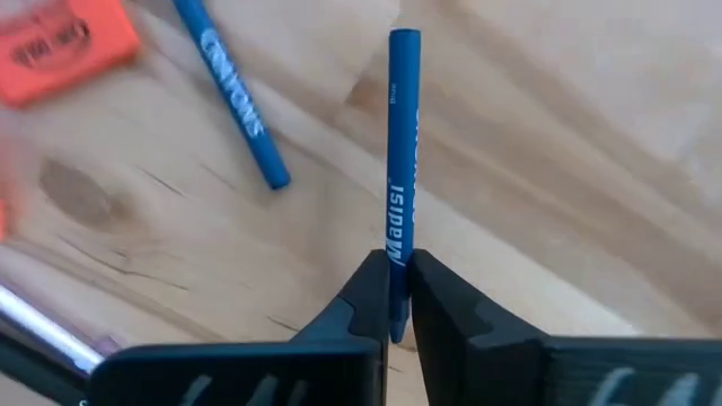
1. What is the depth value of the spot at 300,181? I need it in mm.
125
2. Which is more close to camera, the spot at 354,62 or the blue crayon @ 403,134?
blue crayon @ 403,134
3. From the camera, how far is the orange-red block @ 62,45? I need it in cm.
10.7
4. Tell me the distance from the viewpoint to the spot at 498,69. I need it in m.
0.116
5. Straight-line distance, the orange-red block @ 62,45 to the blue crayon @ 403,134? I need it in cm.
10.4
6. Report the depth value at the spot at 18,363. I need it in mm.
133
